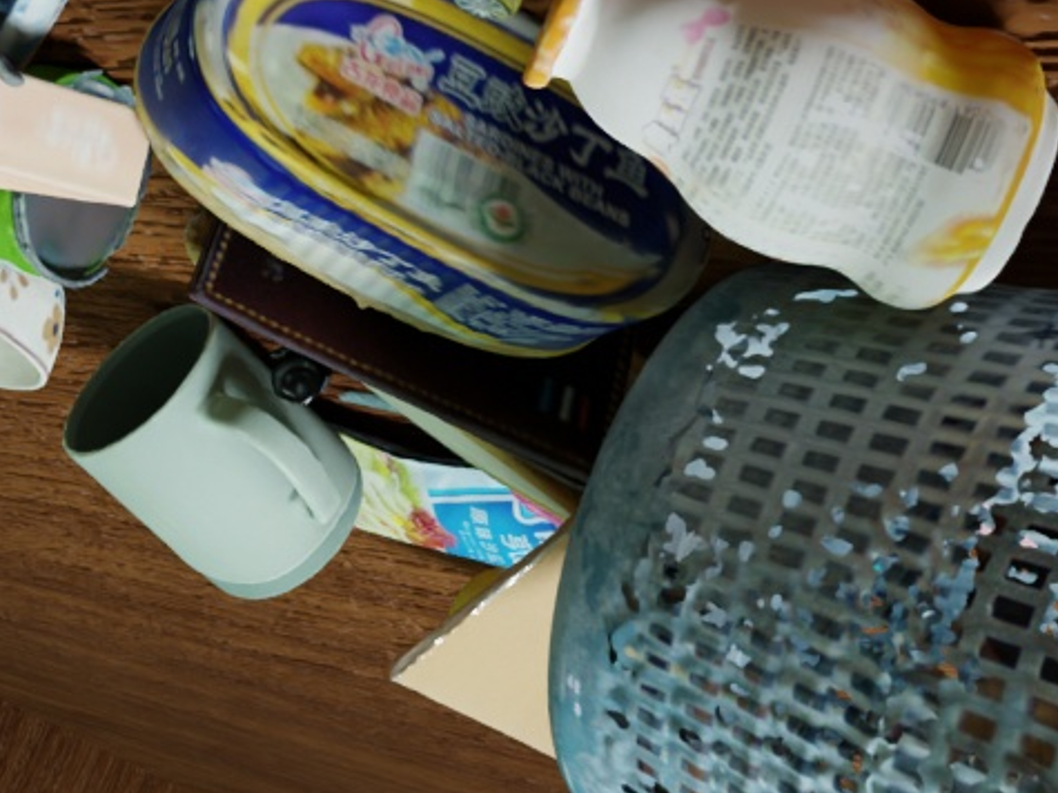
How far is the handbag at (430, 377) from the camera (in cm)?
68.7
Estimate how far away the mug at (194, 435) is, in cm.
83.6
